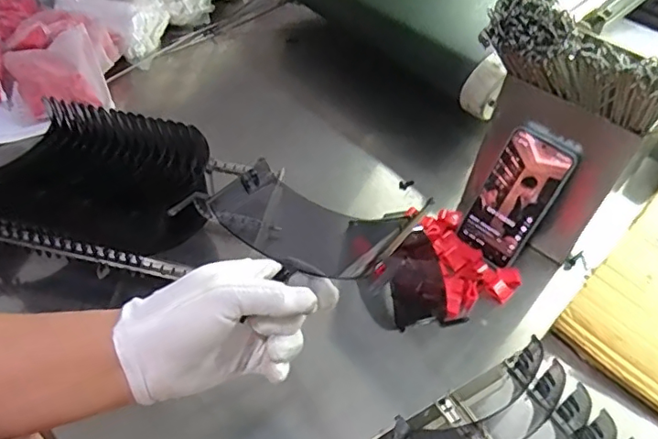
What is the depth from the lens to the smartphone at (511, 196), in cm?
64.2
